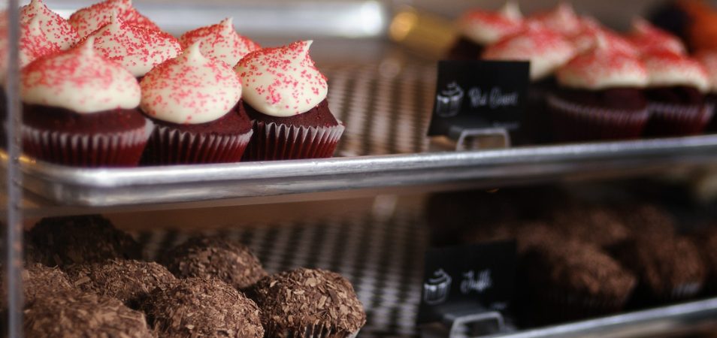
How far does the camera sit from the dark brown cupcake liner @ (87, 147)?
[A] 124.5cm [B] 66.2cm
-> [B] 66.2cm
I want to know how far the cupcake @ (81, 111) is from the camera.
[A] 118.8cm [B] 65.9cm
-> [B] 65.9cm
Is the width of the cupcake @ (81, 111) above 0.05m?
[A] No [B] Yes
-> [B] Yes
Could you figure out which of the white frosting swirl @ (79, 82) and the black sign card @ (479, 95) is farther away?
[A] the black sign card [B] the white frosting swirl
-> [A] the black sign card
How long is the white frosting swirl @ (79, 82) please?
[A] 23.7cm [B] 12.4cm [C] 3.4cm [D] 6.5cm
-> [D] 6.5cm
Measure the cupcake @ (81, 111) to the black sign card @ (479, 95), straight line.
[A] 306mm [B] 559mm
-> [A] 306mm
